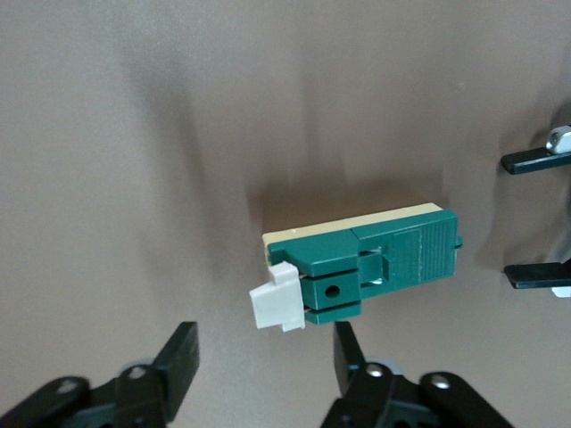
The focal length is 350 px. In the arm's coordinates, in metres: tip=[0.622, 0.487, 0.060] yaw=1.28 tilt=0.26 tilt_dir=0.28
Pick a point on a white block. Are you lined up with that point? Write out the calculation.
White block: pixel (277, 300)
Where the gripper would land: (261, 316)
Error right in the picture ≈ 0.009 m
Error up in the picture ≈ 0.009 m
Picture right, in the arm's axes = (cos(yaw), sin(yaw)) = (cos(1.28), sin(1.28)) = (0.287, 0.958)
Picture up, in the arm's axes = (-sin(yaw), cos(yaw)) = (-0.958, 0.287)
Move = error right × picture right + error up × picture up = 0.009 × (0.287, 0.958) + 0.009 × (-0.958, 0.287) = (-0.006, 0.011) m
New position = tip + move = (0.622, 0.487) + (-0.006, 0.011) = (0.616, 0.498) m
Length of the move = √((-0.006)² + 0.011²) = 0.013 m
Lined up (within 0.02 m)? 0.013 < 0.02, so yes
